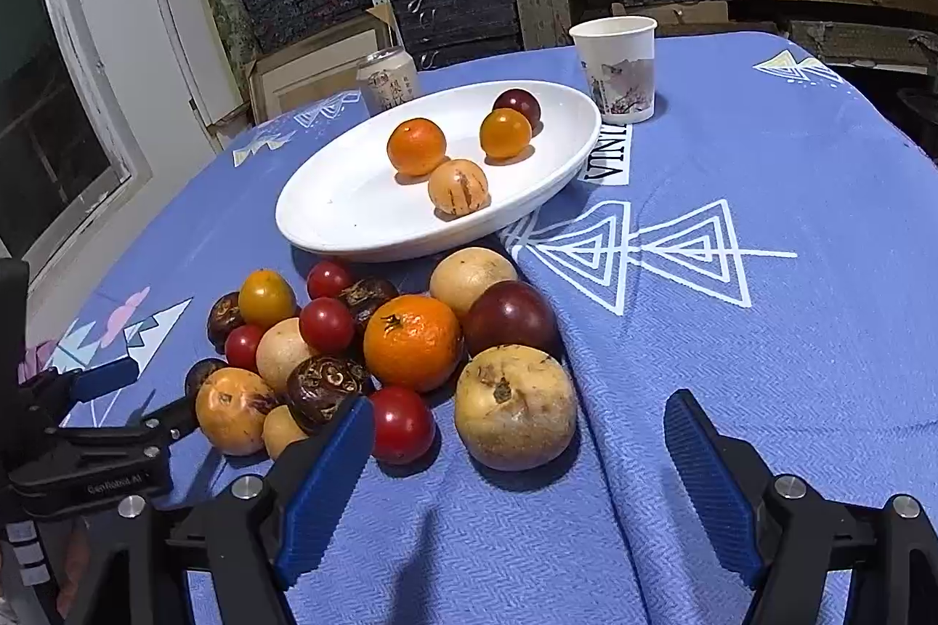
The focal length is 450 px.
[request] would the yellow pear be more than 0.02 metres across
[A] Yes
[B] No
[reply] A
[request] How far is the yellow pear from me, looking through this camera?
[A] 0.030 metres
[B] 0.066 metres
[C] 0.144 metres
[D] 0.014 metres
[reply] C
